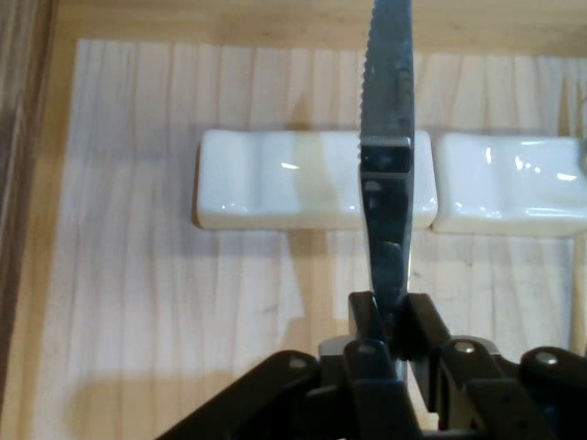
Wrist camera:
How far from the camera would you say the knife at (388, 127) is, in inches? 6.1 inches
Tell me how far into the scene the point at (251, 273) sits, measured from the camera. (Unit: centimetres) 28.4 centimetres
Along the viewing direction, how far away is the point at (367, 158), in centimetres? 15.8 centimetres
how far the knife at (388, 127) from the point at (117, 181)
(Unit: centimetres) 17.2 centimetres
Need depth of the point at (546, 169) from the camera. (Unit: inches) 11.0 inches
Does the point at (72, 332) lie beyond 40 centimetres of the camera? no
